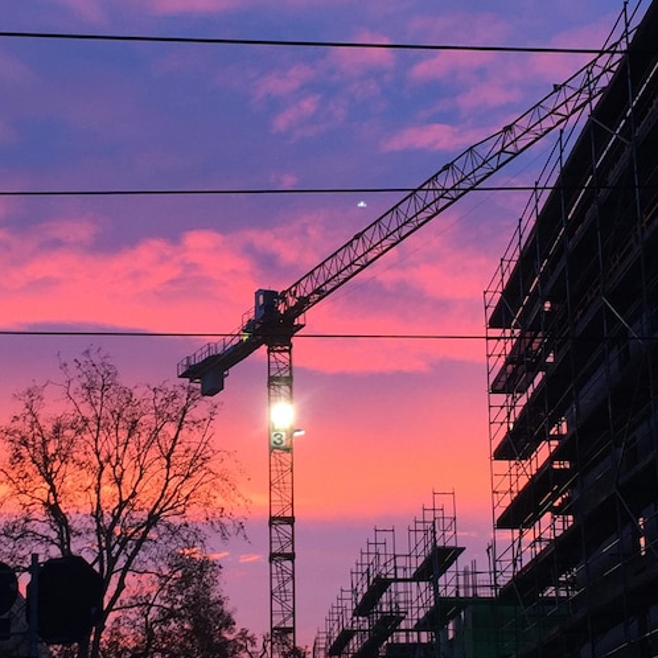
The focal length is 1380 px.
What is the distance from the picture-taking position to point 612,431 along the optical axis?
3087 cm

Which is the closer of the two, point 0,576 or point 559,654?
point 0,576

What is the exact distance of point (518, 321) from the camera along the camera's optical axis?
44779 millimetres

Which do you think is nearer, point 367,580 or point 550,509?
point 550,509

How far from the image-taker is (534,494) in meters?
40.7

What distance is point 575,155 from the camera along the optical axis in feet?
121

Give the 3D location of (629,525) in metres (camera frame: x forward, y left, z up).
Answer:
(34.72, -7.56, -4.93)

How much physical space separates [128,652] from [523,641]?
1338 centimetres

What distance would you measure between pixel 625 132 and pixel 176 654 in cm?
2120

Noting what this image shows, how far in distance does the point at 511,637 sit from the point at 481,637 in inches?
176

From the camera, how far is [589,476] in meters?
37.8

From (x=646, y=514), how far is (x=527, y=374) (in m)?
10.1

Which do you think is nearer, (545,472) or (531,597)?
(545,472)

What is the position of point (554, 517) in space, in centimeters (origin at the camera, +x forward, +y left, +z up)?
(3839, -627, -524)

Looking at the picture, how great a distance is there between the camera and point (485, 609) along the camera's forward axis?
60523 millimetres

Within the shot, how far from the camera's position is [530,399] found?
40.8m

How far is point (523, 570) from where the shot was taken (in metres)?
41.4

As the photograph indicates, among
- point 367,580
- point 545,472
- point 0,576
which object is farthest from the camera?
point 367,580

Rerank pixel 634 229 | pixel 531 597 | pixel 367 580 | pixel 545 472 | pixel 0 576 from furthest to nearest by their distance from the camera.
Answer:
pixel 367 580
pixel 531 597
pixel 545 472
pixel 634 229
pixel 0 576

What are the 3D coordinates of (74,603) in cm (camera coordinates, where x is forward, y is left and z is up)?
(1614, 298, -322)

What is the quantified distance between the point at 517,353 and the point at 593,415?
11.0 metres

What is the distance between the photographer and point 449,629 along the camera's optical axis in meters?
67.7

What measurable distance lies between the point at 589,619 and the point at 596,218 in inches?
371
